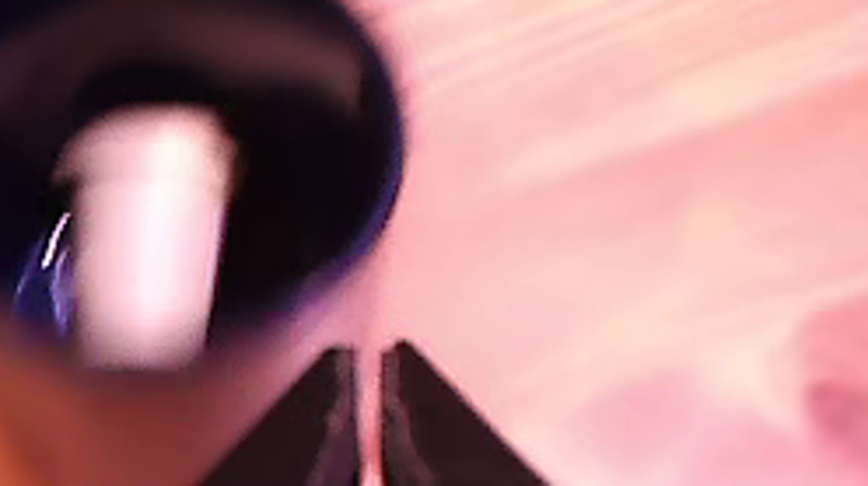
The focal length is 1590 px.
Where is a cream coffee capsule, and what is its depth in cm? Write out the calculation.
Location: (141, 236)
Edge pixels: (71, 237), (222, 237)
Size in the image = 222 - 71 = 151 px
Actual size ~ 3.0 cm
Distance = focal length * actual size / size in the image = 1590 * 3.0 / 151 = 31.6 cm
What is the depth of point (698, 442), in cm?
31.1
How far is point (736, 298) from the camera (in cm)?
32.7
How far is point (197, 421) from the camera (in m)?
0.240
